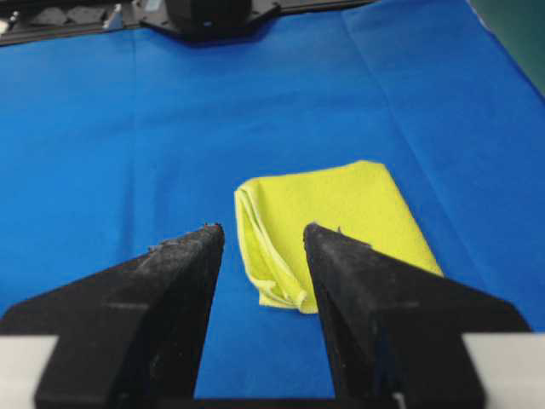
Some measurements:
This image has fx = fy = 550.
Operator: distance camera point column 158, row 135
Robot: 59.3 cm
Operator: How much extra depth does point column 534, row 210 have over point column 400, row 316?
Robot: 39.7 cm
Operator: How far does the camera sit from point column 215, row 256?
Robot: 14.2 cm
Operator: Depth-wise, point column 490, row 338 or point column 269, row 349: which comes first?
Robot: point column 490, row 338
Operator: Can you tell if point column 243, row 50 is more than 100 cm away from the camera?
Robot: no
